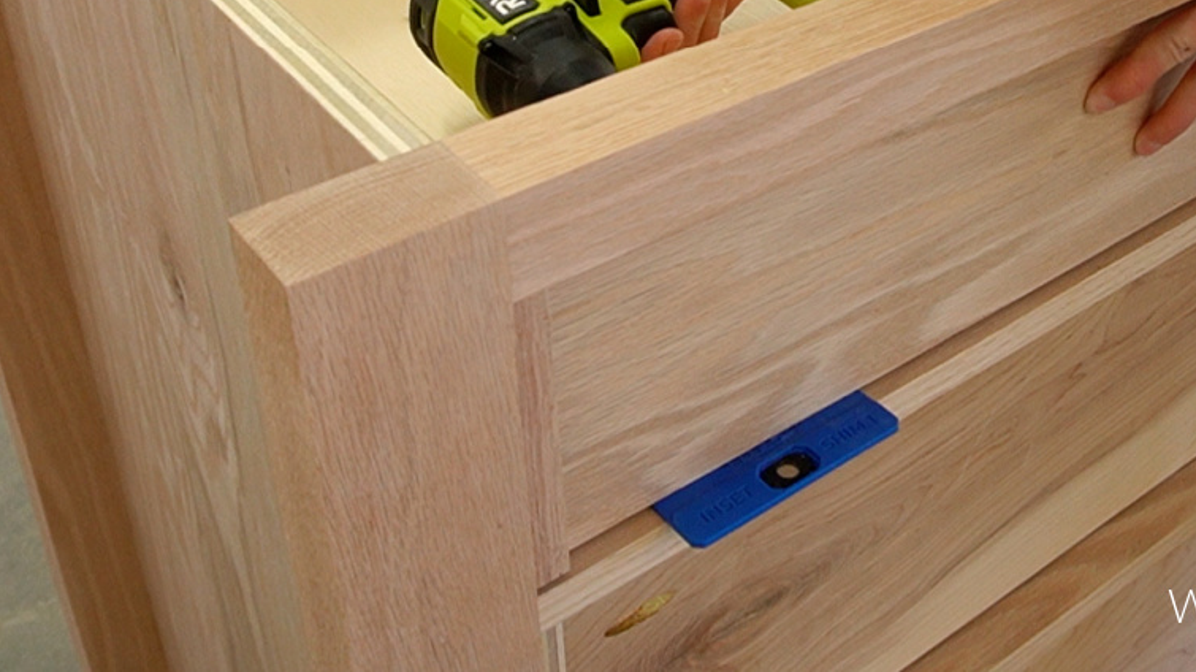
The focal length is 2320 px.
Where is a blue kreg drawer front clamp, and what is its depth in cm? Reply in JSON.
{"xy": [775, 469], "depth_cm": 70.0}
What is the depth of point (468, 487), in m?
0.622
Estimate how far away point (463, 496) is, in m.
0.621
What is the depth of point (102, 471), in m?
0.958
